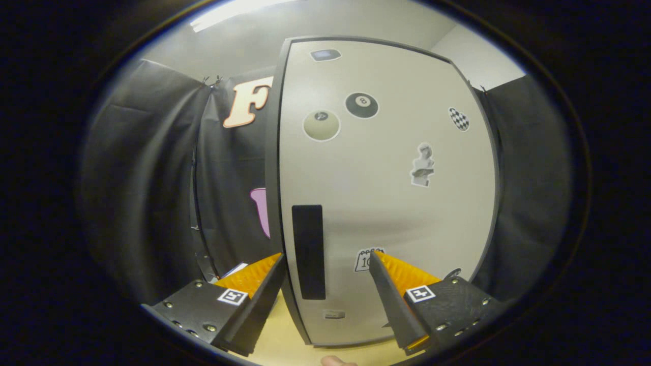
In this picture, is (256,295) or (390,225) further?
(390,225)

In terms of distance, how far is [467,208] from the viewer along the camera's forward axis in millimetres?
176

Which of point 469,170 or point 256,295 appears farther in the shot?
point 469,170

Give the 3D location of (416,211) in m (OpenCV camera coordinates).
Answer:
(0.099, 0.028, 0.171)

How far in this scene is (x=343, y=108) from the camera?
168 millimetres

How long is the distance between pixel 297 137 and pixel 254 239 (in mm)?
527

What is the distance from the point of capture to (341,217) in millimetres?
167

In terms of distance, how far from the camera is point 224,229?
1.774 feet

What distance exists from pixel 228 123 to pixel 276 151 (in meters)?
0.606

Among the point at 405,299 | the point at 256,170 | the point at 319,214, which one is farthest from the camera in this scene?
the point at 256,170

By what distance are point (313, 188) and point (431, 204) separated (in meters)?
0.138

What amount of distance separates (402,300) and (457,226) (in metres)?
0.172

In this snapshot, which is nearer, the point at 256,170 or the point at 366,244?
the point at 366,244

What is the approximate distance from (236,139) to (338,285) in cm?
64.4

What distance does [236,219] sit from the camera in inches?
21.36

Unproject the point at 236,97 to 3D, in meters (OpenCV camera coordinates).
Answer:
(-0.426, -0.481, 0.560)

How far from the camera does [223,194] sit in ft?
1.776

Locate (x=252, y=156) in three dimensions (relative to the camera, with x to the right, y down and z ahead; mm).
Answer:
(-283, -140, 552)

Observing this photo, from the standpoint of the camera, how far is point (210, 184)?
1.767ft

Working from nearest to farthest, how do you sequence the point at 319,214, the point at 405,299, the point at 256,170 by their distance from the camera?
the point at 405,299, the point at 319,214, the point at 256,170

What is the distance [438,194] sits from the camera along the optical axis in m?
0.173

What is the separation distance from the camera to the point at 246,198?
54.7 centimetres

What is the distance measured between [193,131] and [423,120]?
0.814 m
